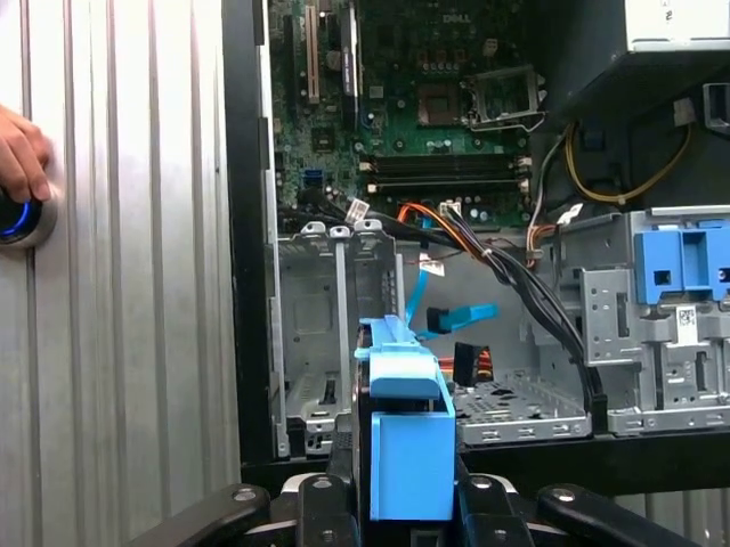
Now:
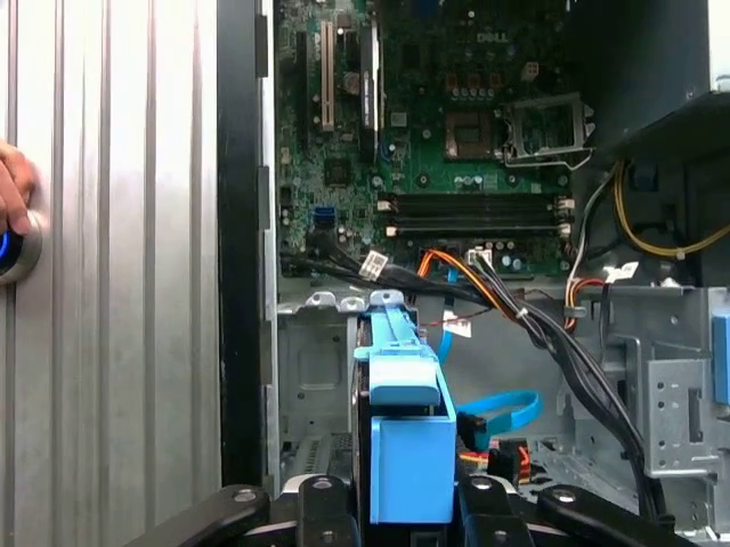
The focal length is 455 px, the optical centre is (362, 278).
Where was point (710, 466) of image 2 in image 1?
[635, 356]
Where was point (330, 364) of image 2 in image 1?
[322, 310]
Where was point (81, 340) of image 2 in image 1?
[96, 297]
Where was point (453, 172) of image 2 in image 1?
[425, 137]
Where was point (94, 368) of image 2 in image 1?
[108, 322]
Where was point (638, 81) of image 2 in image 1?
[577, 50]
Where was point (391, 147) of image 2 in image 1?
[370, 116]
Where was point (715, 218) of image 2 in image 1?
[652, 170]
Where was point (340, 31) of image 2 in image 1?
[322, 14]
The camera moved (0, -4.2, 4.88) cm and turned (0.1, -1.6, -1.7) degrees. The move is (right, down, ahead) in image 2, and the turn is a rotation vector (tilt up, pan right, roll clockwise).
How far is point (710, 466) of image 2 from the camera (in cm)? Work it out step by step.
In image 1: (635, 356)
Lens distortion: small
Without the rotation = (635, 356) rotated by (-0.1, 1.6, 1.7) degrees = (650, 367)
Disparity in y = 367 - 466 = -99 px
Pixels from centre = 367 - 278 = 89 px
Depth = (focal length × move down - pixels from centre × move ahead) / disparity = (455 × (-4.2) - 89 × 4.88) / (-99) = (-1911 - 434.32) / (-99) = -2345.32 / (-99) = 23.7 cm
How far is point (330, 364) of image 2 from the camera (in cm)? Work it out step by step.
In image 1: (322, 310)
Lens distortion: small
Without the rotation = (322, 310) rotated by (-0.1, 1.6, 1.7) degrees = (334, 310)
Disparity in y = 310 - 364 = -54 px
Pixels from centre = 310 - 278 = 32 px
Depth = (focal length × move down - pixels from centre × move ahead) / disparity = (455 × (-4.2) - 32 × 4.88) / (-54) = (-1911 - 156.16) / (-54) = -2067.16 / (-54) = 38.3 cm
